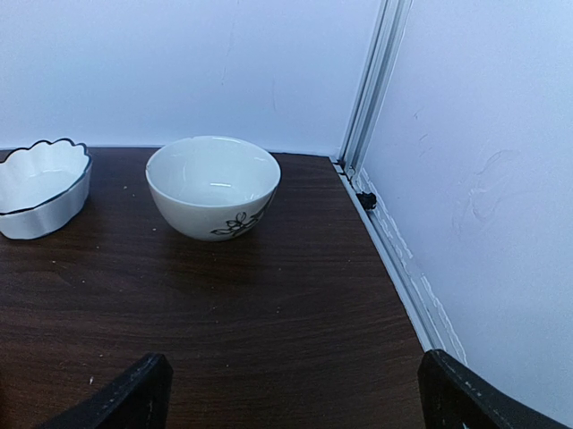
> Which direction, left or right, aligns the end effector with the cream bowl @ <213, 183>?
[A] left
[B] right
[A] left
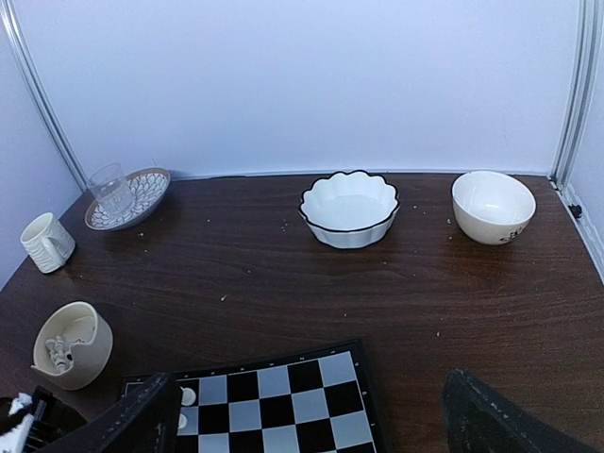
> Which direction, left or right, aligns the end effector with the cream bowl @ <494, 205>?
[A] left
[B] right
[B] right
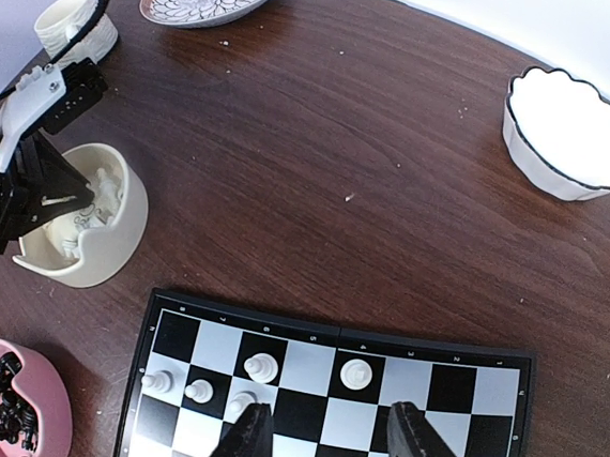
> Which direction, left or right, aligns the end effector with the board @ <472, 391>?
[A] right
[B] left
[A] right
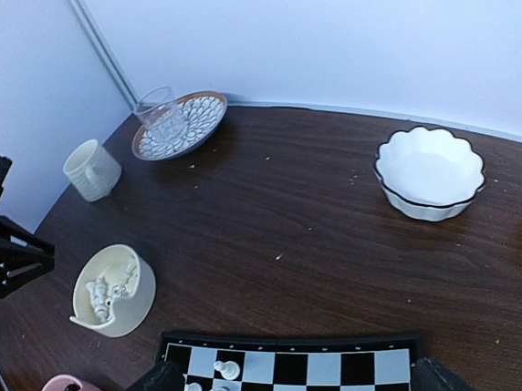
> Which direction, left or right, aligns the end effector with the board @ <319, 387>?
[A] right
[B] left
[A] right
